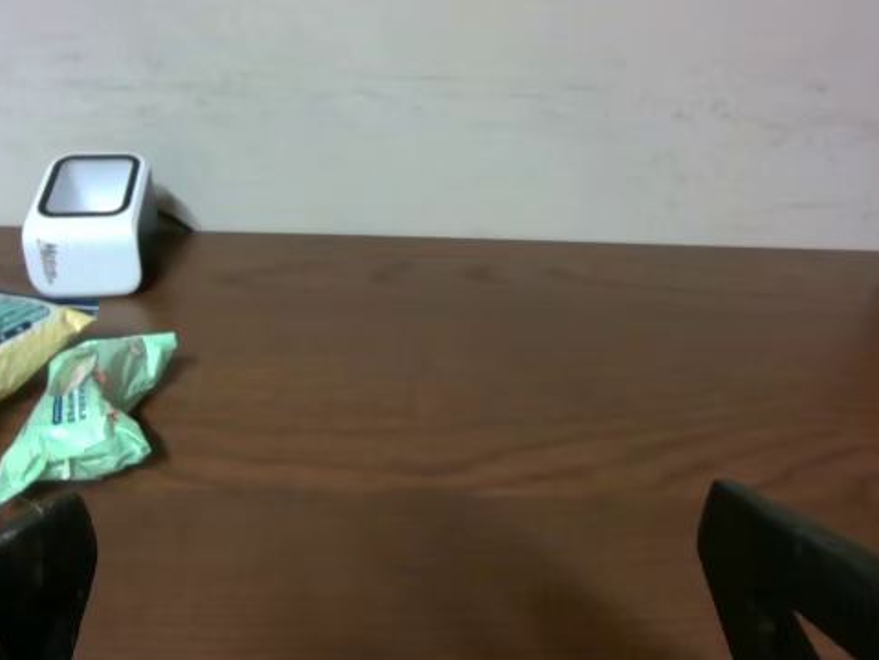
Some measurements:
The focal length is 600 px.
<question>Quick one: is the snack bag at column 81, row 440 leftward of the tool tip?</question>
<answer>yep</answer>
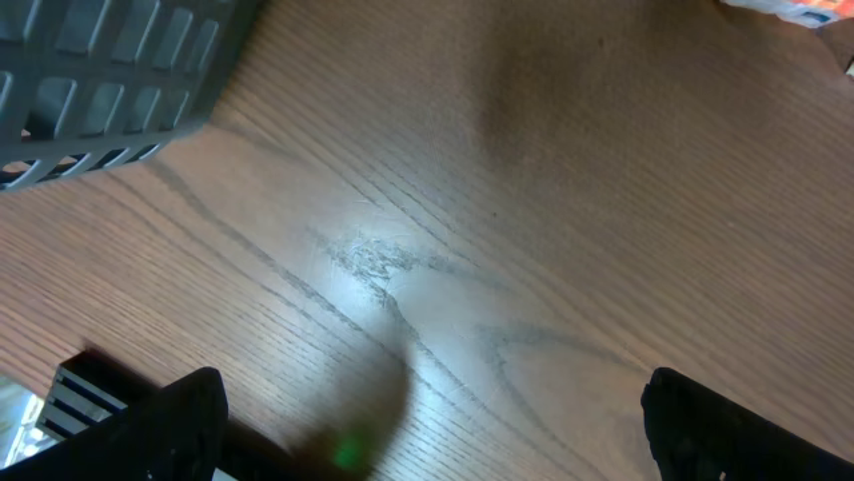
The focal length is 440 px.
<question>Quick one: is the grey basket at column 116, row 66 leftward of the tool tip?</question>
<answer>yep</answer>
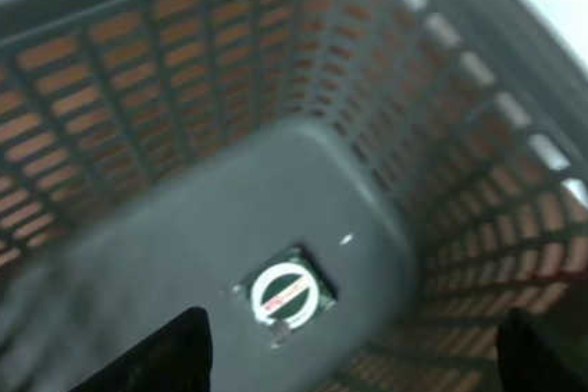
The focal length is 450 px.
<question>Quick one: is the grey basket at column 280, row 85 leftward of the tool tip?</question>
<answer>yep</answer>
